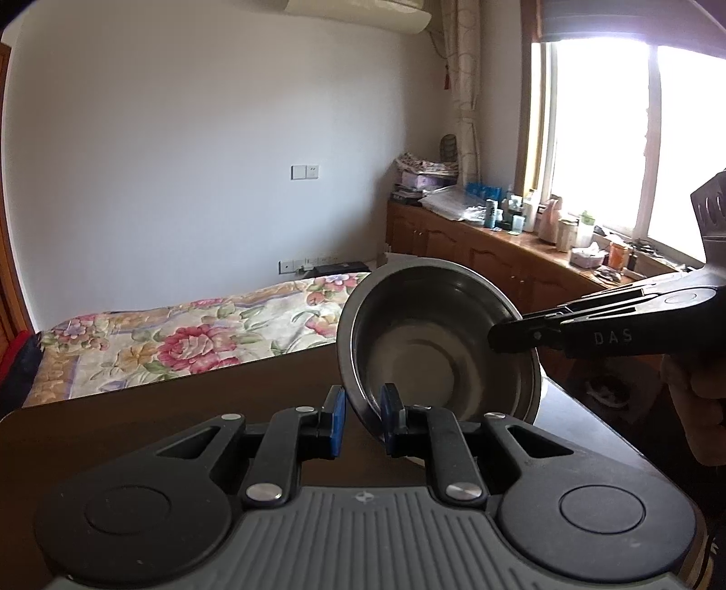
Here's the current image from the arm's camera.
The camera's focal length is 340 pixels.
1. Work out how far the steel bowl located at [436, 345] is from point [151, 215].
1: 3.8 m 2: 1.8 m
2
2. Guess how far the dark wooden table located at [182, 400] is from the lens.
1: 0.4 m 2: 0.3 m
2
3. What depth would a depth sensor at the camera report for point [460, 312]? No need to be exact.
0.2 m
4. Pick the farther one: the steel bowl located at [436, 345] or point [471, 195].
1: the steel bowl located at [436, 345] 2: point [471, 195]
2
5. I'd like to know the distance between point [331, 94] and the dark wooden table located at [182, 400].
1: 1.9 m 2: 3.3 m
1
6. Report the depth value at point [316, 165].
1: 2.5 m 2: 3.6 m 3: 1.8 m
3
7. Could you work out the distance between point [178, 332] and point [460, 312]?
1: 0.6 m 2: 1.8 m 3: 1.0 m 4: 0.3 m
3
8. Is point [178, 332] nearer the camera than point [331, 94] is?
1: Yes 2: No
1
